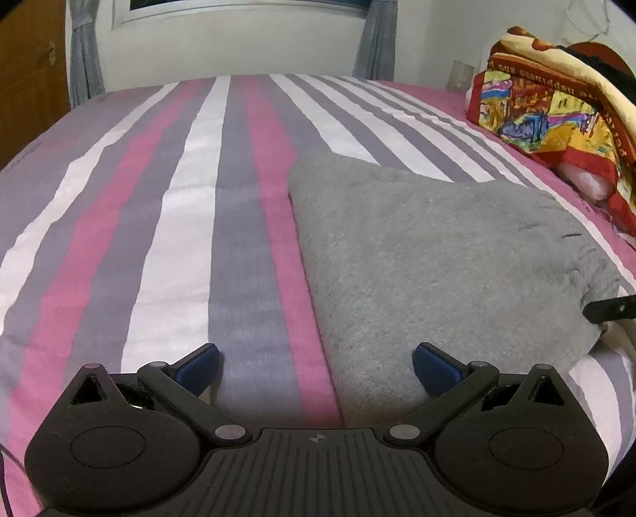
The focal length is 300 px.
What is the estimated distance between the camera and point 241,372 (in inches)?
5.81

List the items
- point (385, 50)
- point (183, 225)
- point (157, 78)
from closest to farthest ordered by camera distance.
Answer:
point (183, 225), point (157, 78), point (385, 50)

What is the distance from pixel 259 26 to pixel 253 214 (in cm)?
174.7

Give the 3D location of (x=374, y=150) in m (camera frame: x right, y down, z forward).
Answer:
(0.078, -0.178, 0.389)

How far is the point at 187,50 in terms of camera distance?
1208mm

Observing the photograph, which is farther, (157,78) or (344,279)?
(157,78)

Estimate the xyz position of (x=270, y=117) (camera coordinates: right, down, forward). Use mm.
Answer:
(-85, -274, 461)

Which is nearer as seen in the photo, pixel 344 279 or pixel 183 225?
pixel 344 279

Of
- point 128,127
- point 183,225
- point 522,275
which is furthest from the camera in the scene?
point 128,127

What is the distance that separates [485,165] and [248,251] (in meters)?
0.44

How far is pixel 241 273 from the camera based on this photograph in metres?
0.20

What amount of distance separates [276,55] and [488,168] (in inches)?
63.05

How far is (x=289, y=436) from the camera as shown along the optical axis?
0.206ft

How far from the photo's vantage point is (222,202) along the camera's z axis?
0.26 meters

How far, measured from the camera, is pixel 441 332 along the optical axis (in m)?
0.16

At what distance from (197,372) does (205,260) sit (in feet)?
0.36

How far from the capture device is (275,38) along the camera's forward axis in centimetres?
133.3

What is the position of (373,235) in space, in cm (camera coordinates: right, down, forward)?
(3.9, -3.0, 21.0)

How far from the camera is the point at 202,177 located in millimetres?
292

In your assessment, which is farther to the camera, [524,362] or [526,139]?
[526,139]

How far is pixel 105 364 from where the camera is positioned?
0.448 feet

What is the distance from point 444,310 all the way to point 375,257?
0.06 meters

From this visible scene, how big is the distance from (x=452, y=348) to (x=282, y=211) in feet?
0.58
